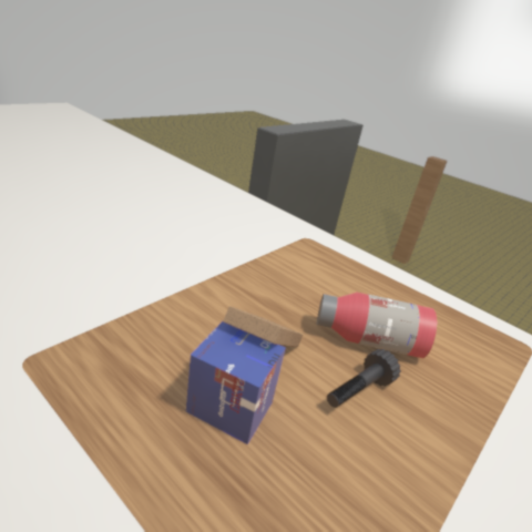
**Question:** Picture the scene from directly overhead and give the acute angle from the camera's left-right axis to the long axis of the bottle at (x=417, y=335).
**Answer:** 9°

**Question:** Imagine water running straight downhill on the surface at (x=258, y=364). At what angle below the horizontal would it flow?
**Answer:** 0°

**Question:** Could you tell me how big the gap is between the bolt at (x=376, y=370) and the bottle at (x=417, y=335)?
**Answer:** 1.5 cm

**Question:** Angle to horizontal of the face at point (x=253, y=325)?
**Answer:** 52°

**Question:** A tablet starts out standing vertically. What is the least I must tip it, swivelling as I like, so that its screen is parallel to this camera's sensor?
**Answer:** 30°

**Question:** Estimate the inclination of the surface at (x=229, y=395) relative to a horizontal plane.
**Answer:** 90°

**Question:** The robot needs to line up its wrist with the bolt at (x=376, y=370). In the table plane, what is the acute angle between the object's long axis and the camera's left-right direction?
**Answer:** 42°

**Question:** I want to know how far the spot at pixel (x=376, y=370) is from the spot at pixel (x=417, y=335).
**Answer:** 5.6 cm

